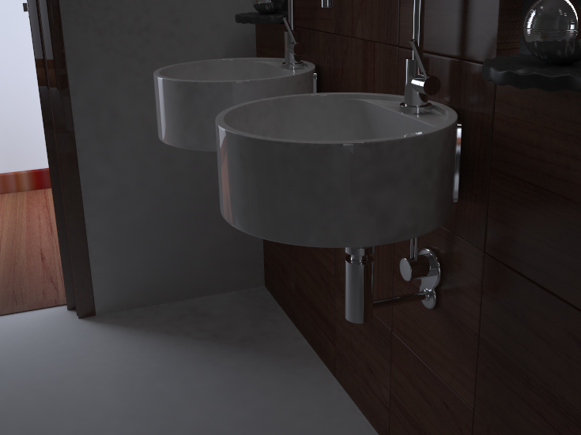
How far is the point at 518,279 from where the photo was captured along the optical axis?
1.15 meters

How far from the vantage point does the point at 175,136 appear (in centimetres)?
168

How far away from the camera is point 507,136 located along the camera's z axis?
3.67 ft

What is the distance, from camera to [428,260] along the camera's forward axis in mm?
1376

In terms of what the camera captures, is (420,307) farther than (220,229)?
No

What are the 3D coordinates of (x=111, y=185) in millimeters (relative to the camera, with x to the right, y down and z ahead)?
(-582, -105, 2239)

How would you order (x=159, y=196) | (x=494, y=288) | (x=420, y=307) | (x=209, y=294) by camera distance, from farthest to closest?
(x=209, y=294)
(x=159, y=196)
(x=420, y=307)
(x=494, y=288)

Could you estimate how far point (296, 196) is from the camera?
107 centimetres

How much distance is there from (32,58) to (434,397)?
2.84m

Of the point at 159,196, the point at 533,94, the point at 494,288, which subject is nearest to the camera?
the point at 533,94

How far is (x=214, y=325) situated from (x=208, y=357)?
191mm

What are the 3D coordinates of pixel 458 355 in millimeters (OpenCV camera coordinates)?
(315, 260, 1361)

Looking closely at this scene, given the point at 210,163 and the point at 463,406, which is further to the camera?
the point at 210,163

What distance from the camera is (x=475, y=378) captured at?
51.8 inches

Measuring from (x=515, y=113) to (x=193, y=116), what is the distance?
31.2 inches

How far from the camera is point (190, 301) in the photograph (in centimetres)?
245

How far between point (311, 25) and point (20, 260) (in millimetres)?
1671

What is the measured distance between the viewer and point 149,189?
7.52ft

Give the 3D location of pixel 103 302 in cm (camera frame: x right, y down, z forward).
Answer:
(-64, 29, 236)

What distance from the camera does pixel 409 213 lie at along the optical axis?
1098mm

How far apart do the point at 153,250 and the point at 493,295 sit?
1.40 m

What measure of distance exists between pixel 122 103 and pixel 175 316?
73cm

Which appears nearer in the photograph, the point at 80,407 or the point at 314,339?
the point at 80,407
